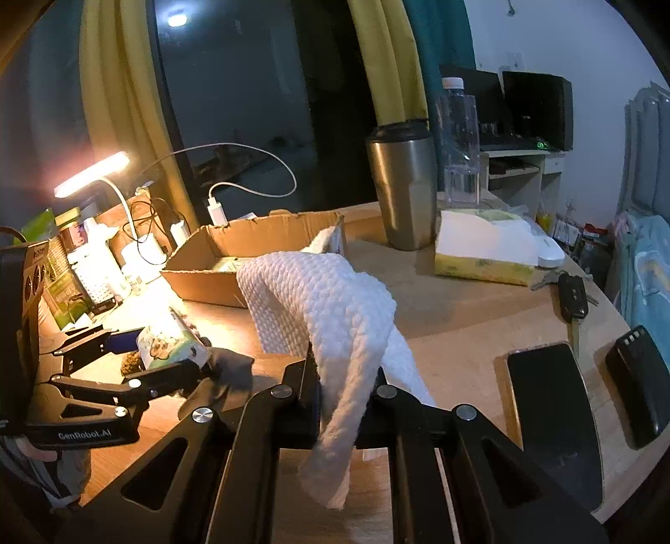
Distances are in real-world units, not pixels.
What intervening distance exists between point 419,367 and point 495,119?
1543mm

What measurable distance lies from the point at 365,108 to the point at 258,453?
3.393ft

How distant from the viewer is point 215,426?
6.2 centimetres

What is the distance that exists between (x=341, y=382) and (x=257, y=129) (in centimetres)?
89.3

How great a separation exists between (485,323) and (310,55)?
99.1 cm

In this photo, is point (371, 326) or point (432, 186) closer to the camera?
point (371, 326)

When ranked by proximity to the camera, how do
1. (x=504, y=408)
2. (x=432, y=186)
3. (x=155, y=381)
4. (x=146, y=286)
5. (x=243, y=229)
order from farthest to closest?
(x=146, y=286)
(x=243, y=229)
(x=432, y=186)
(x=504, y=408)
(x=155, y=381)

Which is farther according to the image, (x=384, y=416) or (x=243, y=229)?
(x=243, y=229)

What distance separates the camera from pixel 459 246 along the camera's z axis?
9.84 inches

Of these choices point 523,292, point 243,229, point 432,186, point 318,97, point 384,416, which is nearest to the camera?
point 384,416

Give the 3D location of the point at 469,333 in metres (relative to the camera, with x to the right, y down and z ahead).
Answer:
(0.132, 0.057, 0.215)

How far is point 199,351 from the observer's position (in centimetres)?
15.4

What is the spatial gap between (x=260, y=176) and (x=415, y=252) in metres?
0.68

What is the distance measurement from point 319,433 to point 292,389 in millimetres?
18

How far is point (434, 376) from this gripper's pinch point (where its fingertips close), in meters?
0.12

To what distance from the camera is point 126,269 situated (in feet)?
1.26

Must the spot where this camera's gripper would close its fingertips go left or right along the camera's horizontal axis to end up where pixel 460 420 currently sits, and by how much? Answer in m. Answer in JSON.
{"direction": "right", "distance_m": 0.037}

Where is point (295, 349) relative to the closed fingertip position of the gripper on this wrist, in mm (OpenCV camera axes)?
(-22, 9, 20)

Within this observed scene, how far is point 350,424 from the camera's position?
2.74 inches

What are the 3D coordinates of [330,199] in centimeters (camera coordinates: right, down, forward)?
(0.0, -29.2, 98.8)

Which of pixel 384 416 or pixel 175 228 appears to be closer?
pixel 384 416

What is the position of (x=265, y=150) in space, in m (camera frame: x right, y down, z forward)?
(-0.225, -0.430, 0.802)

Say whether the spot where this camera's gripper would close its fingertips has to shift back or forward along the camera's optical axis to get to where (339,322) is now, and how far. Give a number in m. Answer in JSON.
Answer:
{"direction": "back", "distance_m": 0.038}

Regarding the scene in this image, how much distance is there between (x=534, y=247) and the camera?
21.0 cm

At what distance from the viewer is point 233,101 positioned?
66.9cm

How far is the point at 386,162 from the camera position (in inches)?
11.01

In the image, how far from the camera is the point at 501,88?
941 millimetres
